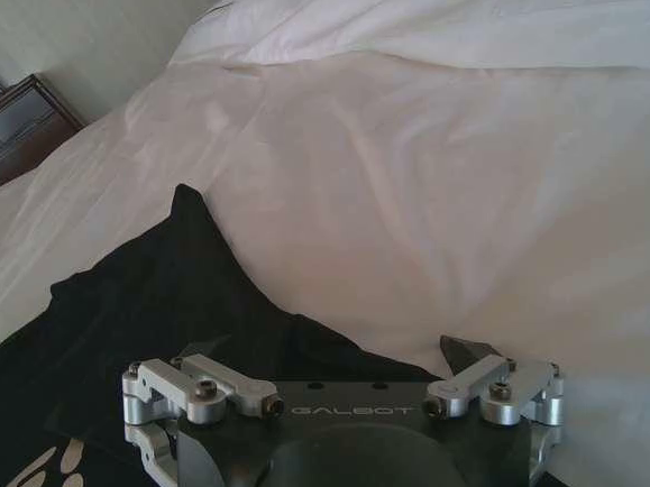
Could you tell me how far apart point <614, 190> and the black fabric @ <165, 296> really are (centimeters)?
28 centimeters.
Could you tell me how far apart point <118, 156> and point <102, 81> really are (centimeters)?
279 centimeters.
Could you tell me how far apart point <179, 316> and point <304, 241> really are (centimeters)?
10 centimeters.
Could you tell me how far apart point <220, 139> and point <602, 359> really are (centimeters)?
46 centimeters.
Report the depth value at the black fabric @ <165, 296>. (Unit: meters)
0.32 meters.
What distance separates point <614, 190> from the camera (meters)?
0.19 meters.
